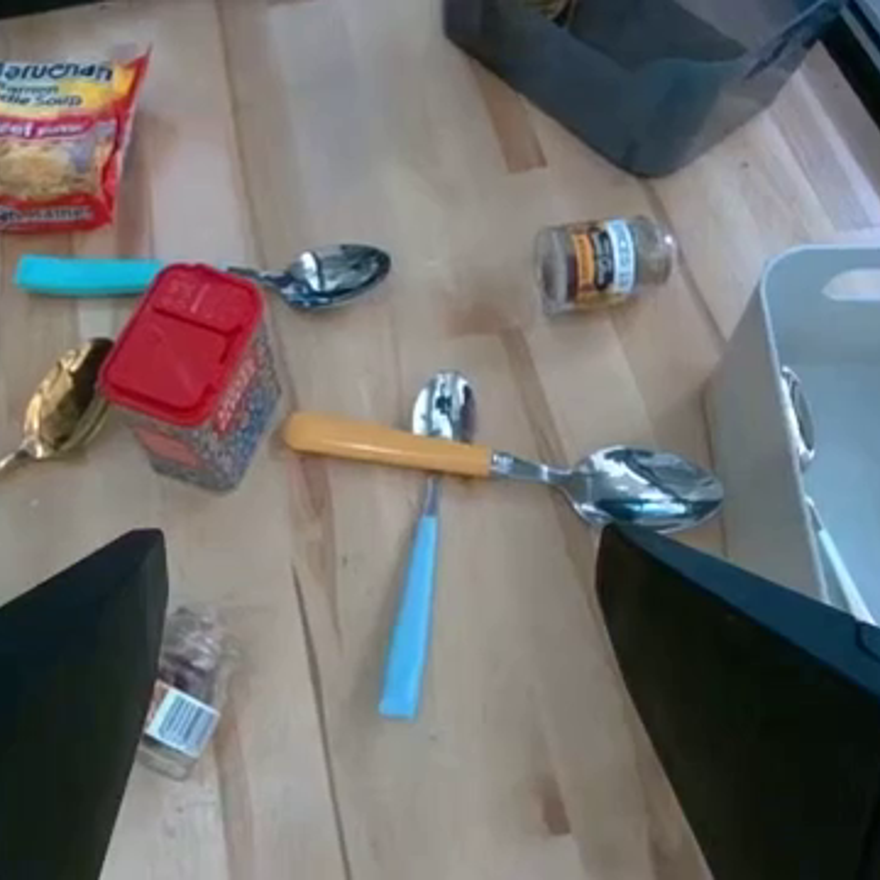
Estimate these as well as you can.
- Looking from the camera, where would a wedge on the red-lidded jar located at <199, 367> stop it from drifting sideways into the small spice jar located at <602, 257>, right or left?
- Right
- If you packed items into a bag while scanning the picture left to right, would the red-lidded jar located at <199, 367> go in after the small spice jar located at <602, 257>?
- No
